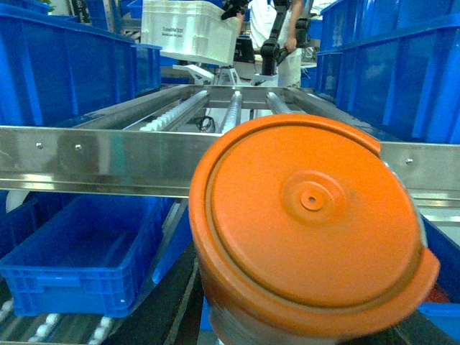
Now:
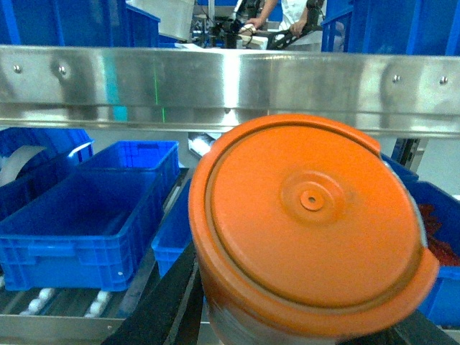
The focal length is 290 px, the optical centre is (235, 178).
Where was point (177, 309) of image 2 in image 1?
on the gripper
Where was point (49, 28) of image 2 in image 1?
[65, 96]
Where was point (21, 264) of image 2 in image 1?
[30, 292]
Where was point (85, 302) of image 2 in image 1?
[90, 328]
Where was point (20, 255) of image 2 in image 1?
[29, 284]
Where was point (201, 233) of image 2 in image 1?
on the gripper
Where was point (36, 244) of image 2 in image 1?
[45, 275]
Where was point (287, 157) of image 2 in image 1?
moved
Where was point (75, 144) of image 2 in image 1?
hidden
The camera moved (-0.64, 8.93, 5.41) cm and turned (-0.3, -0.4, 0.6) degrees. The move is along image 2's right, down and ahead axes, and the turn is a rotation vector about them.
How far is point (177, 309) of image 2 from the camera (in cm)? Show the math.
In image 1: it moves with the camera, so can't triangulate
Depth ≈ 6.7 cm
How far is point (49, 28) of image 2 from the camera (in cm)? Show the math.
In image 1: (65, 96)
Lens distortion: small
Without the rotation = (65, 96) rotated by (0.3, 0.4, -0.6) degrees = (67, 96)
Disparity in y = 96 - 28 = 68 px
Pixels from centre = 96 - 178 = -82 px
Depth = (focal length · move down - pixels from centre · move ahead) / disparity = (290 · 8.93 - (-82) · 5.41) / 68 = (2589.7 - (-443.62)) / 68 = 3033.32 / 68 = 44.6 cm
